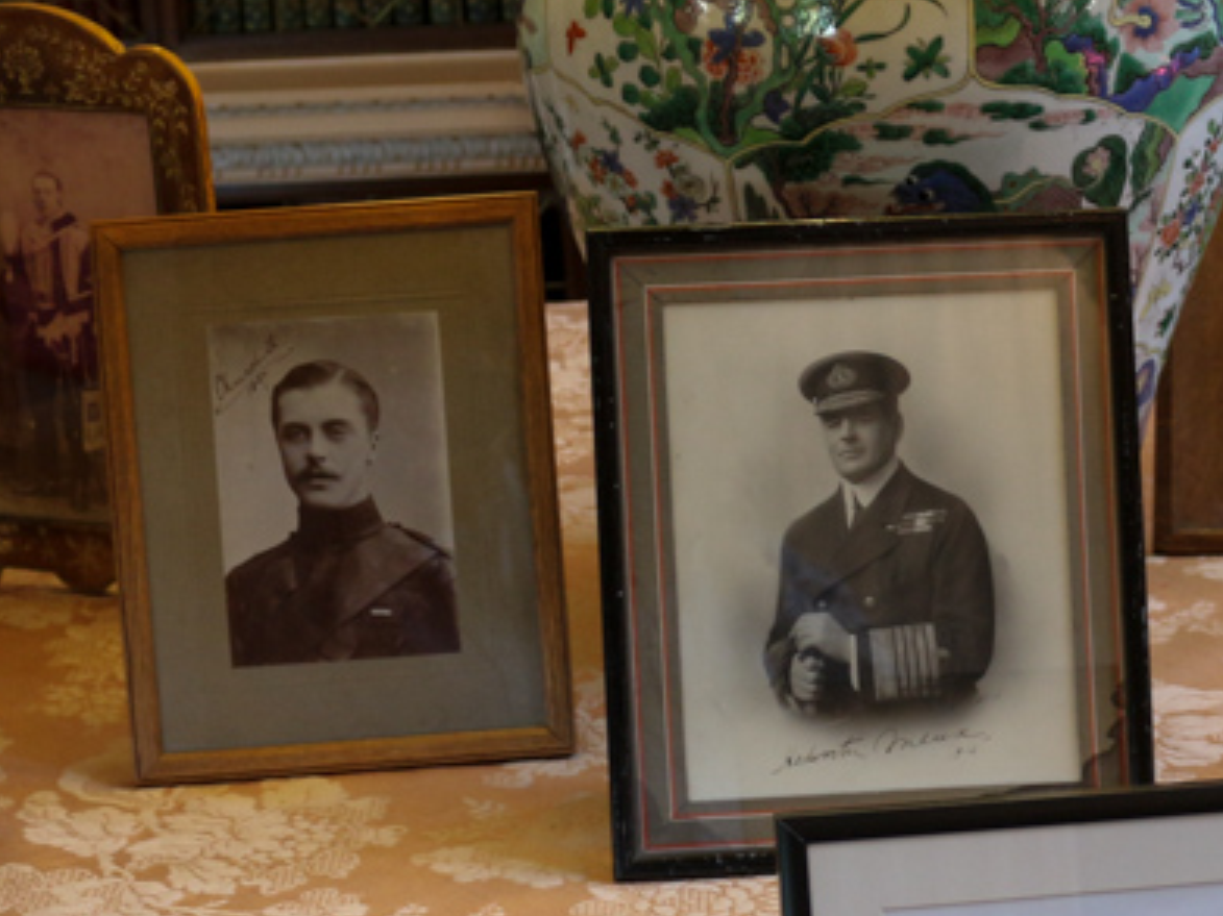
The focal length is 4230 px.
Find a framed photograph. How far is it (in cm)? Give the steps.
Position in the image: (861, 520)
Endpoints: (761, 870), (943, 220)
Span in the image = √((943 − 761)² + (870 − 220)²) = 675 px
Actual span ≈ 30.3 cm
Distance = focal length × actual span ÷ span in the image = 4230 × 30.3 ÷ 675 = 189.9 cm
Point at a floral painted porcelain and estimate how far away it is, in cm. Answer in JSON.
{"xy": [899, 1], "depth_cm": 191.8}
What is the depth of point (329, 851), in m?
1.949
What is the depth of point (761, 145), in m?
1.969
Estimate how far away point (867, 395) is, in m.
1.898
